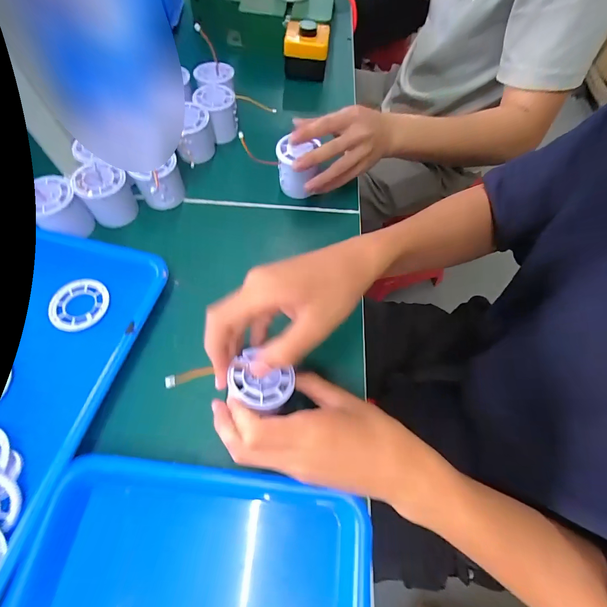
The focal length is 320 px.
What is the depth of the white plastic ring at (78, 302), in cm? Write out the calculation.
Edges: (48, 305), (109, 305)
Physical span ≈ 6.5 cm
Span in pixels = 109 - 48 = 61 px
Distance = focal length * physical span / span in pixels = 320 * 6.5 / 61 = 34.1 cm
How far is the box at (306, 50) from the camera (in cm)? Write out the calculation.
Edges: (306, 19), (306, 81)
Physical span ≈ 10.4 cm
Span in pixels = 81 - 19 = 62 px
Distance = focal length * physical span / span in pixels = 320 * 10.4 / 62 = 53.7 cm
